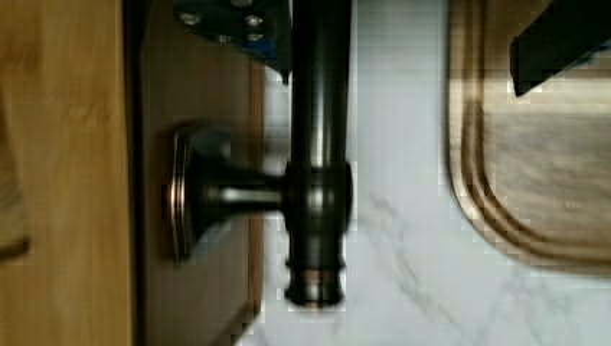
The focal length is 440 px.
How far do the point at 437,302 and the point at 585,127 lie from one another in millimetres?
115

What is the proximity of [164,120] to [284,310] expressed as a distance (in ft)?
0.511

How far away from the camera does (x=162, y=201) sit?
0.501 feet

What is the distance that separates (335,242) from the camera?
167mm

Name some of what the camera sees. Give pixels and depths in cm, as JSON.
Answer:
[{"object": "bar handle", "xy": [317, 143], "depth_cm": 16.2}]

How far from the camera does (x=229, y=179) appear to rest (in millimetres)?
169

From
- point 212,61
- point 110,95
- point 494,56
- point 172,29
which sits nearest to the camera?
point 110,95

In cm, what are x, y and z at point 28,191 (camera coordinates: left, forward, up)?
(8.8, 13.9, -0.7)

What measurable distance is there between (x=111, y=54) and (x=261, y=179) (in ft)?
0.227

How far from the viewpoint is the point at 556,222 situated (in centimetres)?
21.1

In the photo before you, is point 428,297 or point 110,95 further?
point 428,297

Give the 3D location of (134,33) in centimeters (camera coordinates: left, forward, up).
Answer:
(5.3, 13.2, 4.0)

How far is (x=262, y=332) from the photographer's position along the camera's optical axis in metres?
0.271

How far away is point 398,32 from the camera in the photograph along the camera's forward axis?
0.229 m

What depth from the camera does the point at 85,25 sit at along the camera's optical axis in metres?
0.128

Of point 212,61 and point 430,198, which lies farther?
point 430,198

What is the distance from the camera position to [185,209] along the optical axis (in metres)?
0.157

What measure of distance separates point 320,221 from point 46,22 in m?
0.108
